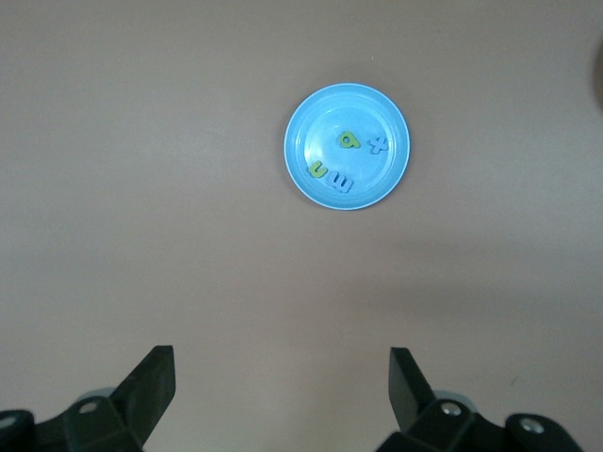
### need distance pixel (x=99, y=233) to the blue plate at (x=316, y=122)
43.2 centimetres

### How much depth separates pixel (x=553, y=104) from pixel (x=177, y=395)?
10.1 centimetres

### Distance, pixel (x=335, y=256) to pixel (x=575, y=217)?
39.9 centimetres

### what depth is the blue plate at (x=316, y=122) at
59.7 centimetres

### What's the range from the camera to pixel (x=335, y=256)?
62.9 centimetres

